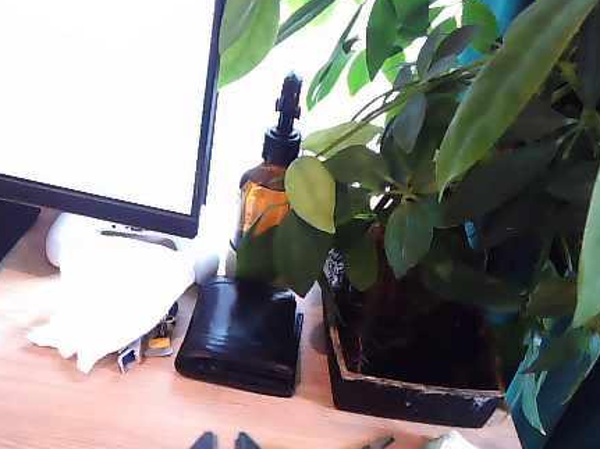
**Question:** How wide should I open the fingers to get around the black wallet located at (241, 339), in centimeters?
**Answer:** 8.8

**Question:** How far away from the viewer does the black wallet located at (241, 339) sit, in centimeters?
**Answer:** 49.5

